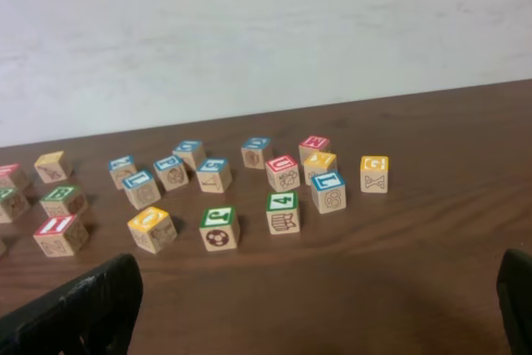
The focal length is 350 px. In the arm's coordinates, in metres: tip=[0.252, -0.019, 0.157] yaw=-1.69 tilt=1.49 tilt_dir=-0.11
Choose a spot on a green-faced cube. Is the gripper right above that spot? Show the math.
Green-faced cube: pixel (281, 202)
Spot straight below the gripper: below the picture
Error right in the picture: about -0.049 m
Error up in the picture: about 0.220 m
Picture right, in the arm's axes = (cos(yaw), sin(yaw)) = (cos(-1.69), sin(-1.69)) = (-0.119, -0.993)
Picture up, in the arm's axes = (-sin(yaw), cos(yaw)) = (0.993, -0.119)
Move = error right * picture right + error up * picture up = -0.049 * (-0.119, -0.993) + 0.220 * (0.993, -0.119) = (0.224, 0.022) m
Goal = tip + move = (0.252, -0.019) + (0.224, 0.022) = (0.476, 0.003) m
Length of the move = sqrt(0.224^2 + 0.022^2) = 0.225 m
Lined up (within 0.02 m)? 0.225 >= 0.02, so no
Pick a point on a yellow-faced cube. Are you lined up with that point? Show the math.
Yellow-faced cube: pixel (374, 163)
Spot straight below the gripper: below the picture
Error right in the picture: about 0.049 m
Error up in the picture: about 0.278 m
Picture right, in the arm's axes = (cos(yaw), sin(yaw)) = (cos(-1.69), sin(-1.69)) = (-0.119, -0.993)
Picture up, in the arm's axes = (-sin(yaw), cos(yaw)) = (0.993, -0.119)
Move = error right * picture right + error up * picture up = 0.049 * (-0.119, -0.993) + 0.278 * (0.993, -0.119) = (0.270, -0.082) m
Goal = tip + move = (0.252, -0.019) + (0.270, -0.082) = (0.522, -0.101) m
Length of the move = sqrt(0.270^2 + (-0.082)^2) = 0.282 m
Lined up (within 0.02 m)? 0.282 >= 0.02, so no
